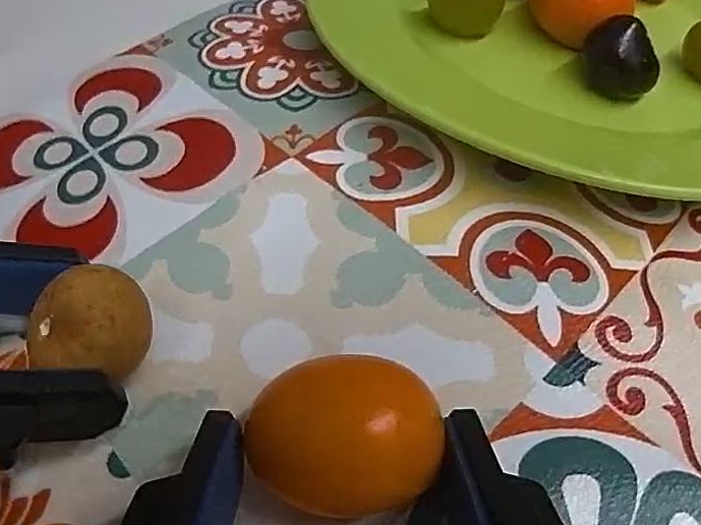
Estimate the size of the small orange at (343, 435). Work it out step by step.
Actual size ≈ 3.0 cm
Edge pixels: (343, 355), (343, 518)
Size in the image = 518 - 355 = 163 px
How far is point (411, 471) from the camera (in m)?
0.103
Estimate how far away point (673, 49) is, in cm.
22.1
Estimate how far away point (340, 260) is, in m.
0.164
